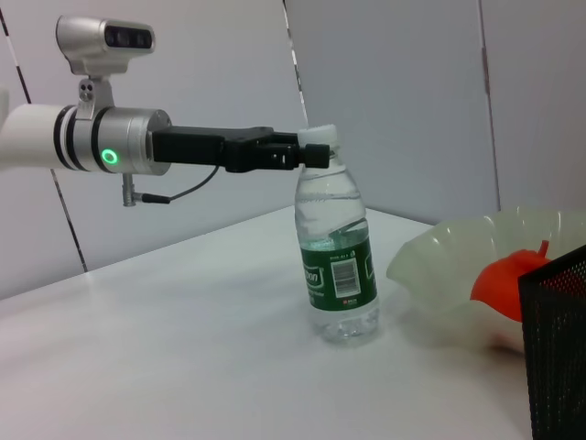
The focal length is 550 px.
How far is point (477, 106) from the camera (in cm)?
60.3
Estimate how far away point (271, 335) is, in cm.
51.9
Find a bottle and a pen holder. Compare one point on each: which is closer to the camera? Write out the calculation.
Bottle: at (330, 211), depth ≈ 44.9 cm
Pen holder: at (552, 291), depth ≈ 27.4 cm
Comparison: 27.4 < 44.9
Closer: pen holder
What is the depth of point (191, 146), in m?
0.43
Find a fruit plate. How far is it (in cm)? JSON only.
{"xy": [438, 265], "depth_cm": 51.4}
